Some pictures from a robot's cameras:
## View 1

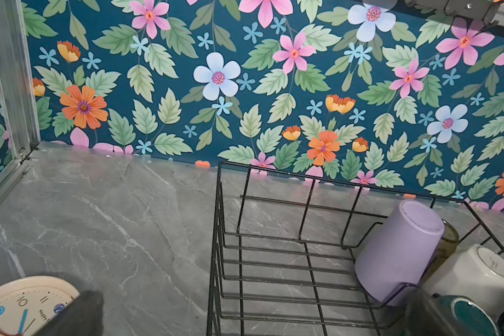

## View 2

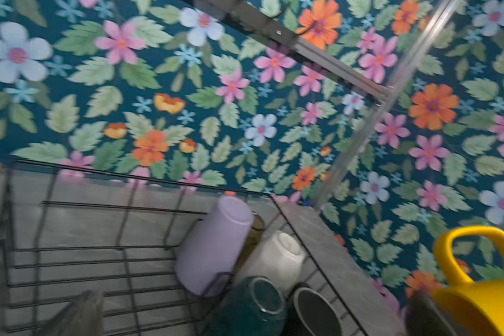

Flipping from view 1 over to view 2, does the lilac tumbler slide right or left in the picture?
left
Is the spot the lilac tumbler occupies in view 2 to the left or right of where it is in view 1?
left
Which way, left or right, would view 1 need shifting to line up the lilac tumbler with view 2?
left
